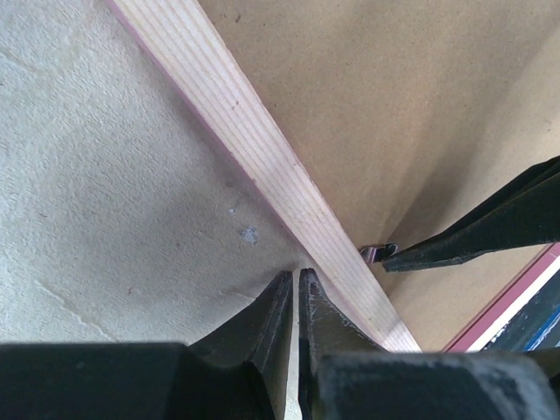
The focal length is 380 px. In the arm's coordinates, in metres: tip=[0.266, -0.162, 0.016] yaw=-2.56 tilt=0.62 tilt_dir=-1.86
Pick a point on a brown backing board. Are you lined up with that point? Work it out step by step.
Brown backing board: at (426, 94)
Where the gripper would land if lowered vertically: (290, 269)
Offset right in the picture ≈ 0.058 m
Offset up in the picture ≈ 0.066 m
Picture right, in the arm's axes = (cos(yaw), sin(yaw)) = (cos(-2.56), sin(-2.56)) = (-0.836, -0.549)
Picture up, in the arm's axes = (-sin(yaw), cos(yaw)) = (0.549, -0.836)
Move = offset right × picture right + offset up × picture up = 0.058 × (-0.836, -0.549) + 0.066 × (0.549, -0.836) = (-0.012, -0.087) m
New position = tip + move = (0.266, -0.162) + (-0.012, -0.087) = (0.254, -0.249) m
Distance to move = √((-0.012)² + (-0.087)²) = 0.088 m
Lined up (within 0.02 m)? 0.088 ≥ 0.02, so no
